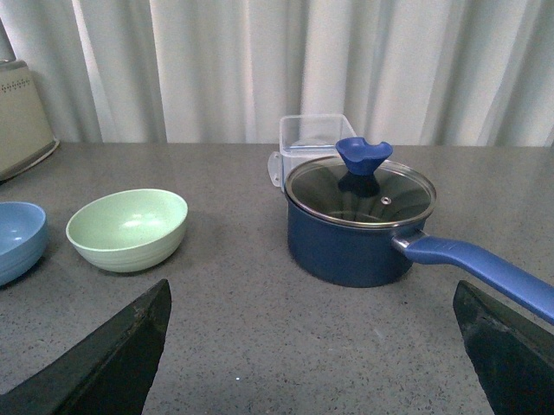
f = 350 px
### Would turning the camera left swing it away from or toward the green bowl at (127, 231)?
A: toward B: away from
A

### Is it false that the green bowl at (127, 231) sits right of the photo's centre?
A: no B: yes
B

